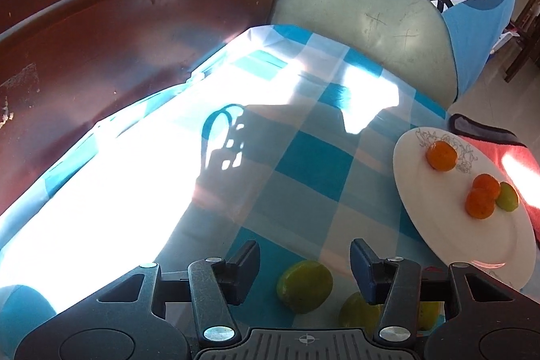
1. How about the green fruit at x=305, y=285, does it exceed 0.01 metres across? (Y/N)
Y
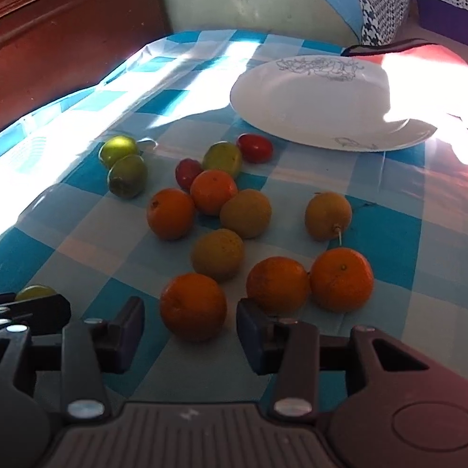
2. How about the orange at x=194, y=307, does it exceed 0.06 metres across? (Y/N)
N
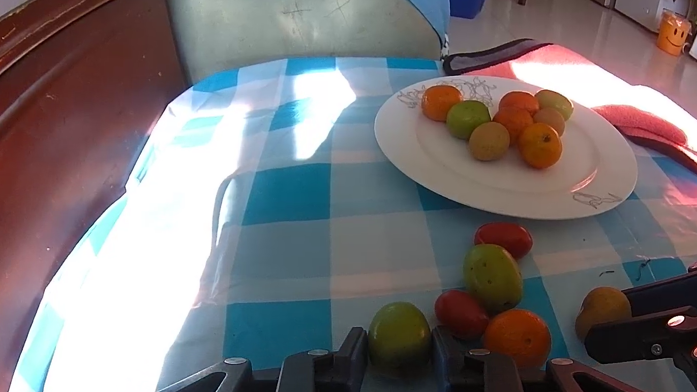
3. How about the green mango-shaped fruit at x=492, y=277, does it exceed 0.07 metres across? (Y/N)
N
